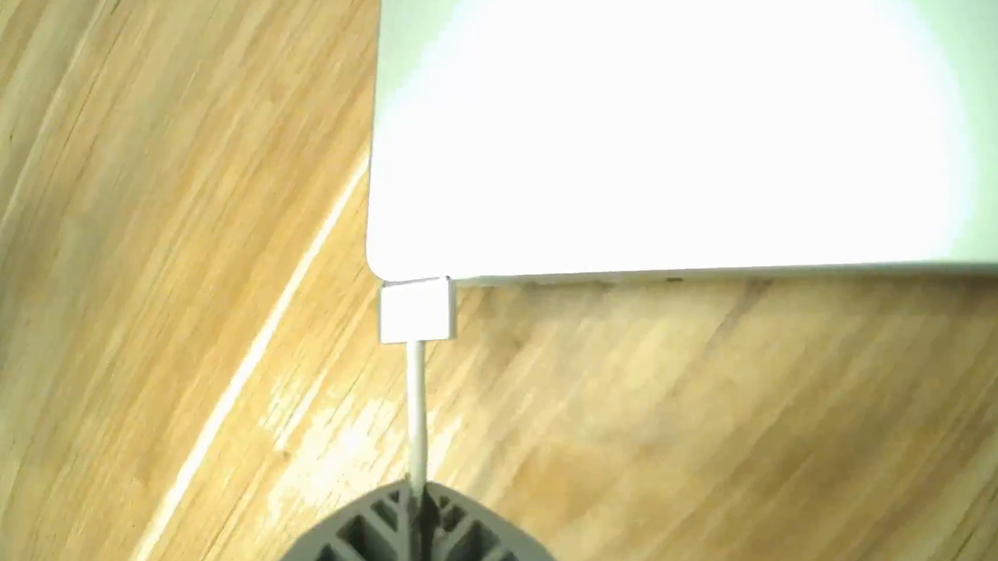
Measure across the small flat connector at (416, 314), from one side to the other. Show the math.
Real span ≈ 1.3 cm
Edge pixels: (414, 281), (418, 341)
Apparent span = √((418 − 414)² + (341 − 281)²) = 60 px
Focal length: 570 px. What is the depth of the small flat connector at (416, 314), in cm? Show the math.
Distance from the camera = focal length × real span / apparent span = 570 × 1.3 / 60 = 12.3 cm
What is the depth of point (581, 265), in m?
0.121
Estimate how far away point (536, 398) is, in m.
0.140
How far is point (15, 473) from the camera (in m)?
0.257
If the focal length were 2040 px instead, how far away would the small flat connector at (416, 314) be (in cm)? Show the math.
Distance from the camera = focal length × real span / apparent span = 2040 × 1.3 / 60 = 44.2 cm
